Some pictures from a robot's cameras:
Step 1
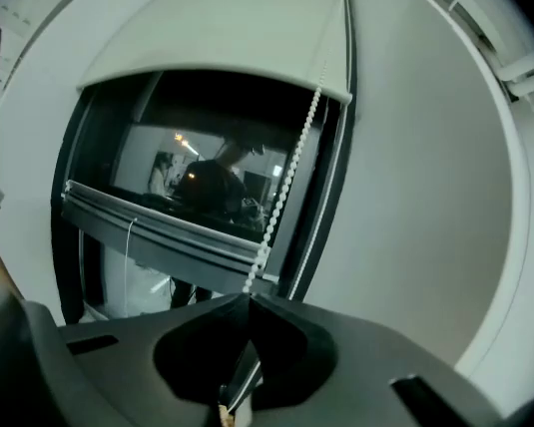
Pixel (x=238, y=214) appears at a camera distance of 12.3 inches.
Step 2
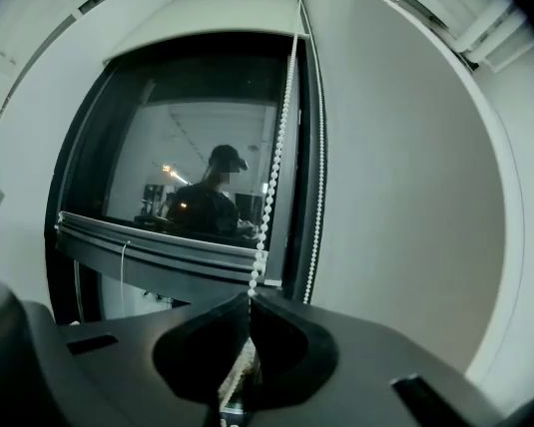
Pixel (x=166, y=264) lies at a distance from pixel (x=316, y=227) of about 11.8 inches.
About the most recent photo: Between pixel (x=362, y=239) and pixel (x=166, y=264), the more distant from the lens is pixel (x=166, y=264).
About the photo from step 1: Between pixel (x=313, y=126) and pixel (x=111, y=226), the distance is 22.0 inches.
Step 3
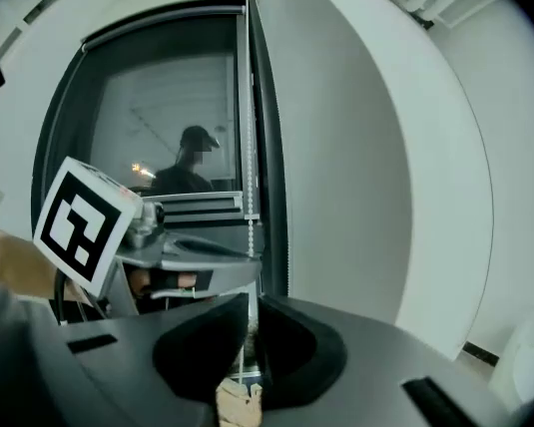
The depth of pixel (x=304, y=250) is 9.7 inches.
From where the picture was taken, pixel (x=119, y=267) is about 2.7 inches away.
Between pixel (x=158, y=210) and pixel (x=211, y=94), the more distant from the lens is pixel (x=211, y=94).
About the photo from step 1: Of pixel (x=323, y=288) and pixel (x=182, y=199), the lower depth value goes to pixel (x=323, y=288).
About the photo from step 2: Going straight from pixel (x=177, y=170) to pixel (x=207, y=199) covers 4.4 inches.
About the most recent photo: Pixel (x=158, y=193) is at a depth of 11.8 inches.
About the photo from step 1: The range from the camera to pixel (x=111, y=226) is 10.6 inches.
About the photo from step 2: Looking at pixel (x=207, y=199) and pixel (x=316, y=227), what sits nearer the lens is pixel (x=316, y=227).
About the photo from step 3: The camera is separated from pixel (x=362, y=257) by 4.9 inches.
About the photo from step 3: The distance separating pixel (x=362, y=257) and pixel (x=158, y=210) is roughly 7.9 inches.
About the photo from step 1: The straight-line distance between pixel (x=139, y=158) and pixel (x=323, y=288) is 19.7 inches.
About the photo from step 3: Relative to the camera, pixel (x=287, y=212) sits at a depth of 12.2 inches.
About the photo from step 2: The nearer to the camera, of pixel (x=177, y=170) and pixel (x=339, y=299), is pixel (x=339, y=299).
